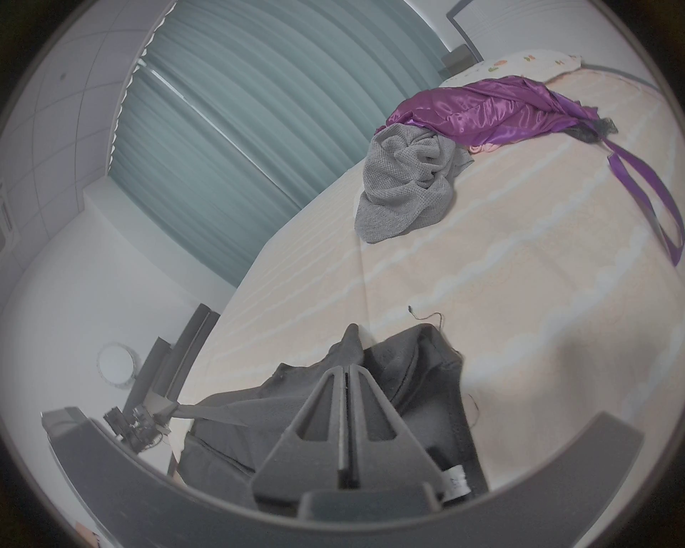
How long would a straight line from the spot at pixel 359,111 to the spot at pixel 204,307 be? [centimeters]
~263.1 centimeters
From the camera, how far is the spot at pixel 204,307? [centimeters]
Approximately 199.7 centimeters.
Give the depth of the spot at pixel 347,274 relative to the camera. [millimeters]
Approximately 281 millimeters.
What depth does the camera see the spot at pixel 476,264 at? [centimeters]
Looks like 14.5 centimeters.
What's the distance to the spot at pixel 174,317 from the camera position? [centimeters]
It's roughly 170.1 centimeters from the lens.
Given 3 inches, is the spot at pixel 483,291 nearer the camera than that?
no
